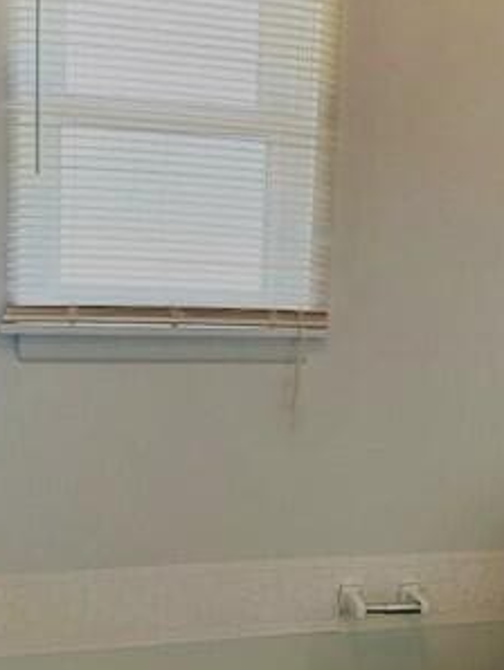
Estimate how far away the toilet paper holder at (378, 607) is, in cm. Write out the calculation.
Endpoints: (337, 602), (426, 605)
Real span ≈ 19.5 cm
Span in the image = √((426 − 337)² + (605 − 602)²) = 89 px
Focal length ≈ 1040 px
Depth = focal length × real span / span in the image = 1040 × 19.5 / 89 = 227.9 cm
